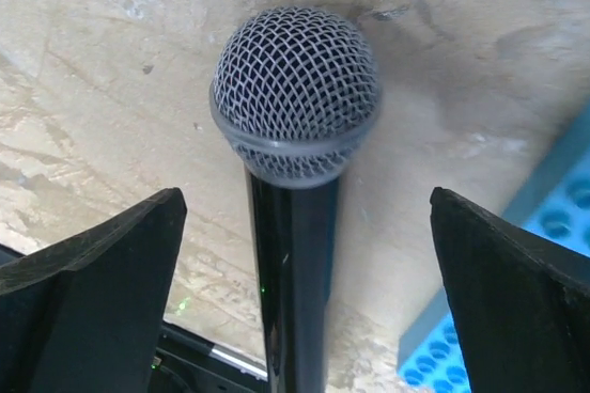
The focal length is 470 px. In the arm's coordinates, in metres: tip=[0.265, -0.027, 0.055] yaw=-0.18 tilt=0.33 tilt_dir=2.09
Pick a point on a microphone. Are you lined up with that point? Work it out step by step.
Microphone: pixel (295, 91)
Going straight down, the gripper lands at: (328, 148)
Offset right in the image ≈ -0.003 m
Offset up in the image ≈ 0.046 m
Image right, in the arm's axes = (cos(yaw), sin(yaw)) = (cos(-0.18), sin(-0.18)) = (0.984, -0.179)
Image up, in the arm's axes = (-sin(yaw), cos(yaw)) = (0.179, 0.984)
Move = offset right · image right + offset up · image up = -0.003 · (0.984, -0.179) + 0.046 · (0.179, 0.984) = (0.005, 0.046) m
Target = tip + move = (0.265, -0.027) + (0.005, 0.046) = (0.270, 0.019) m
Distance to move = √(0.005² + 0.046²) = 0.046 m
Lined up (within 0.02 m)? 0.046 ≥ 0.02, so no
